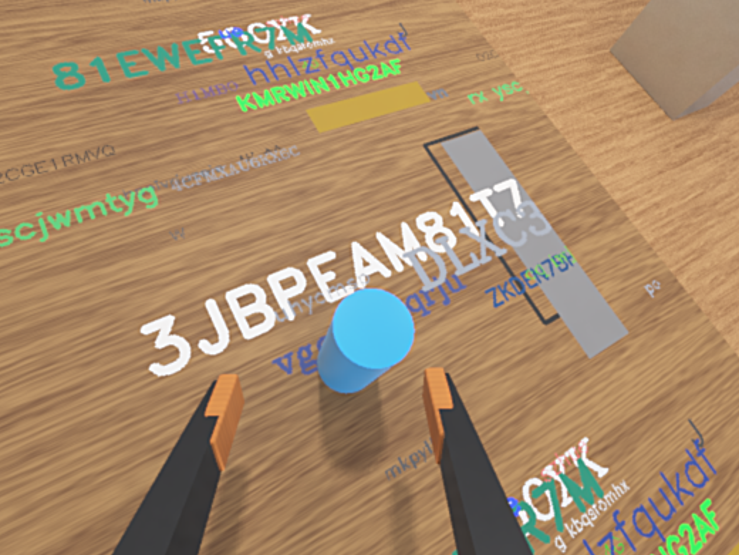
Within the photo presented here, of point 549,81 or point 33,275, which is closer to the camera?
point 33,275

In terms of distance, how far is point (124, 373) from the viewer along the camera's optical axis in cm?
17.5

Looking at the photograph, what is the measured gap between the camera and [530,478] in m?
0.195

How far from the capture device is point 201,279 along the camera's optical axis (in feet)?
0.656

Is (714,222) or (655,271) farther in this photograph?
(714,222)

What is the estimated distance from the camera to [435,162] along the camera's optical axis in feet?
0.869

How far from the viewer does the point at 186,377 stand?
0.180 meters

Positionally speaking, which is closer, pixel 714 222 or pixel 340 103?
pixel 340 103

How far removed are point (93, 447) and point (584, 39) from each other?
224.0 centimetres

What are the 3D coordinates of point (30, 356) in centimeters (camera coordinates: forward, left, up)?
(17.0, 15.0, -3.5)

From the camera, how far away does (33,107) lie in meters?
0.219

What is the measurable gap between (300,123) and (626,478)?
274 millimetres

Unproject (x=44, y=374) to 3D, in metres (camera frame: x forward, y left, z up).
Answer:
(0.168, 0.143, -0.043)

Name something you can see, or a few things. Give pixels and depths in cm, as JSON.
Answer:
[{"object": "cylinder", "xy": [364, 339], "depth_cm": 13.9}]

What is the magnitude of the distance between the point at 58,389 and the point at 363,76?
10.14 inches

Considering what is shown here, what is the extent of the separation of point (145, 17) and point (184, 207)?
14.8cm

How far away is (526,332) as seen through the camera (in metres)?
0.228

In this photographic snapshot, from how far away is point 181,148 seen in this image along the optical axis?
8.99 inches
